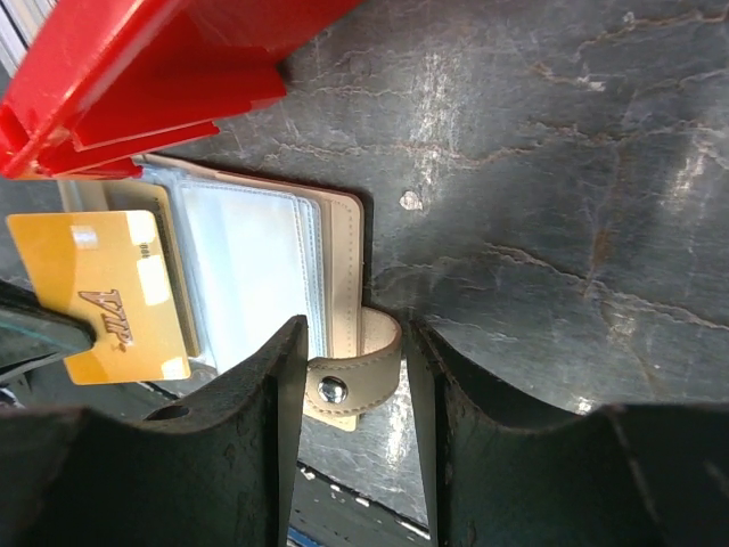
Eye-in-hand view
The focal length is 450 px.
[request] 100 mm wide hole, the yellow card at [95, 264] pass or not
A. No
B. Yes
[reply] B
